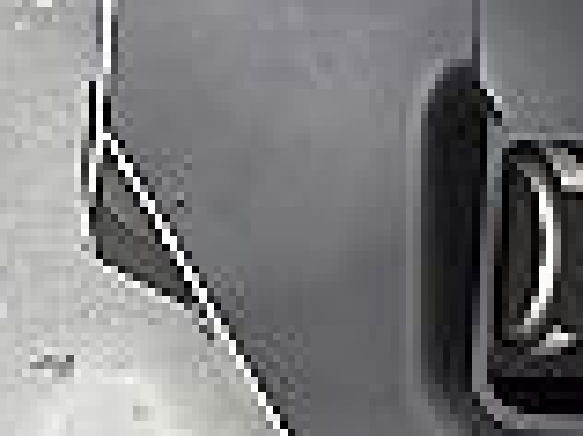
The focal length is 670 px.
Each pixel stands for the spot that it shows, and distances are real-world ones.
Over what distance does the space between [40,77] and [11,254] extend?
0.583 ft

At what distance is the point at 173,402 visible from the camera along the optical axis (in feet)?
2.47

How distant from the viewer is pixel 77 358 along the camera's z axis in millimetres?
736

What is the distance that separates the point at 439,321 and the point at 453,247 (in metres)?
0.05

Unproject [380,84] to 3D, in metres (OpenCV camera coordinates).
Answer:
(0.056, -0.084, 0.417)

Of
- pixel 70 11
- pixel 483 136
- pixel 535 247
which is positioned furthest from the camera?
pixel 70 11

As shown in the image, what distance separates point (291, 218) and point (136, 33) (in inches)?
5.48

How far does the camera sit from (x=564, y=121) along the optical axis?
470 mm

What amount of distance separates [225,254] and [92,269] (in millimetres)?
364

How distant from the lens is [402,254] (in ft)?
1.35

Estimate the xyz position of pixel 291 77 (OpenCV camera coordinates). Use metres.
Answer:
(0.001, -0.086, 0.412)

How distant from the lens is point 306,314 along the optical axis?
40.4 centimetres

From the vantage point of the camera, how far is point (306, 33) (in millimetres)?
415

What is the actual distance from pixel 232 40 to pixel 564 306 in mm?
247

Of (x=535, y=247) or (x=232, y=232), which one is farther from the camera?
(x=232, y=232)

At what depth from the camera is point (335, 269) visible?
0.41 meters

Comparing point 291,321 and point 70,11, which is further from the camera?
point 70,11

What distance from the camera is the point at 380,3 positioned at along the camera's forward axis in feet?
1.38

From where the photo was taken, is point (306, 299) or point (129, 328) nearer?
point (306, 299)

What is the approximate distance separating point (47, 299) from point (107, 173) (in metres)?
0.36

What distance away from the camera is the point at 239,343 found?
0.40 m

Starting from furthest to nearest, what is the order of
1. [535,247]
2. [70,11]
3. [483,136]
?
[70,11]
[483,136]
[535,247]

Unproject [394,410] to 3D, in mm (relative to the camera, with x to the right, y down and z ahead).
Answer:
(63, 117, 405)
